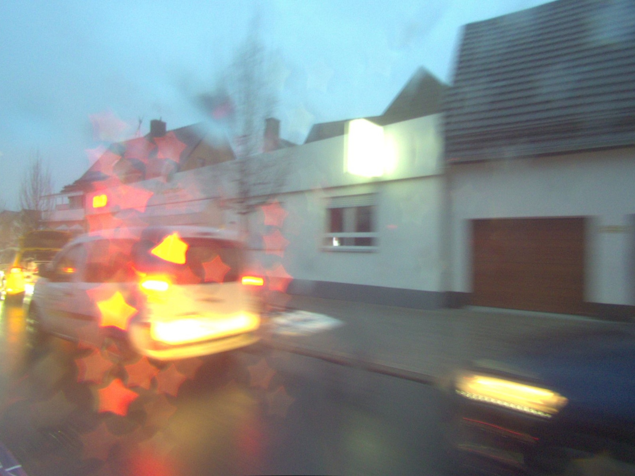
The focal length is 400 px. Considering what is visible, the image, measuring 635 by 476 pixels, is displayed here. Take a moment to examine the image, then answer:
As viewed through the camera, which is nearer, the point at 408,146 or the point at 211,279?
the point at 211,279

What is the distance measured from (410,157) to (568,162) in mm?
3325

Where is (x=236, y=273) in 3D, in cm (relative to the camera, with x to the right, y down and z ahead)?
(-107, 45, 513)

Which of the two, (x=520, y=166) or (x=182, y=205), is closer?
(x=520, y=166)

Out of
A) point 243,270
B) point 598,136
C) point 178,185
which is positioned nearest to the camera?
point 243,270

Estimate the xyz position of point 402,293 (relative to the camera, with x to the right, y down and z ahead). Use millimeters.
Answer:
(2155, 1387, 10296)

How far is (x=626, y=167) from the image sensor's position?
8207mm

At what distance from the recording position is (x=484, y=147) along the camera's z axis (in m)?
9.33

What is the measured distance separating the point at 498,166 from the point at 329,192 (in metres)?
4.60

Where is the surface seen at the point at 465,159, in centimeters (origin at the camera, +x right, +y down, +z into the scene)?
(356, -185, 977)

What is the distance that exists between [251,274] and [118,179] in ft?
95.8

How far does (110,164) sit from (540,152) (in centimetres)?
3346

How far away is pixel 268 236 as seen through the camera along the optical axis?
13844 millimetres

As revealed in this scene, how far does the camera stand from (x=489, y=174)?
9.51 m

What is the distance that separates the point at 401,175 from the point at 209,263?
20.5 ft

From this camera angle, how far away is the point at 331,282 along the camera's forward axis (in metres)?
11.8

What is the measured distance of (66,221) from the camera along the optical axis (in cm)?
3411

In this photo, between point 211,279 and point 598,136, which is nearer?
point 211,279

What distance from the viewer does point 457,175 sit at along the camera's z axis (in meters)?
9.90

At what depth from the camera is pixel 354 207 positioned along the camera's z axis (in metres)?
11.5

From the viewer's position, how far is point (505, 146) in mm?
9091

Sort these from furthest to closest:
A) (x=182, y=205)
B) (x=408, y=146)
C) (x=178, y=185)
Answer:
(x=178, y=185) → (x=182, y=205) → (x=408, y=146)

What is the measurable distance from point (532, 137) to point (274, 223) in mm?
7906
